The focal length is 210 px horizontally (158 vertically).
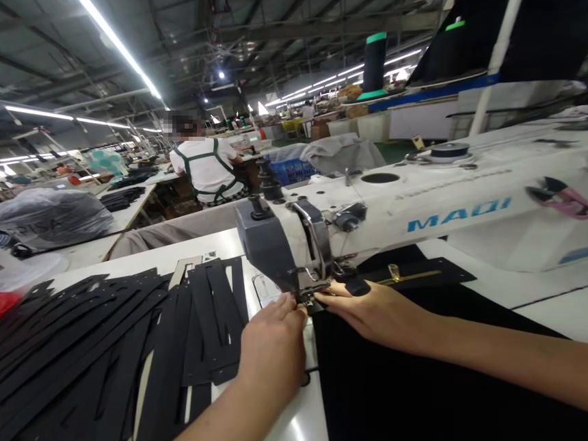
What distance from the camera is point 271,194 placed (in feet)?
0.647

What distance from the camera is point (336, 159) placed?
1.406 m

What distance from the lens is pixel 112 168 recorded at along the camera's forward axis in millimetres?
1974

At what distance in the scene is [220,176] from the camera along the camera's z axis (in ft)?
4.262

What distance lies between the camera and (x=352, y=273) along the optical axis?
0.226m

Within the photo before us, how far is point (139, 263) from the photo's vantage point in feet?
1.503

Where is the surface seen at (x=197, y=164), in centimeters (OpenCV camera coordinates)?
(-61.1, -47.5, 124.7)

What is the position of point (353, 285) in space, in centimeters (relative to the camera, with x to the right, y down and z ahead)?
(4.9, 7.6, 20.4)

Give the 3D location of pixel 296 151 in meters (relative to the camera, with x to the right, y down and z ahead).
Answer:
(0.013, -0.743, 1.750)

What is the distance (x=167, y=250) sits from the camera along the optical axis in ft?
1.633

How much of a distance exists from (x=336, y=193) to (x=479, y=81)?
0.577m

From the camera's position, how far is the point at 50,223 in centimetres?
62.6

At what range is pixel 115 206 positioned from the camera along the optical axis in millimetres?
1066

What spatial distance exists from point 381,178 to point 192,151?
135.9 centimetres
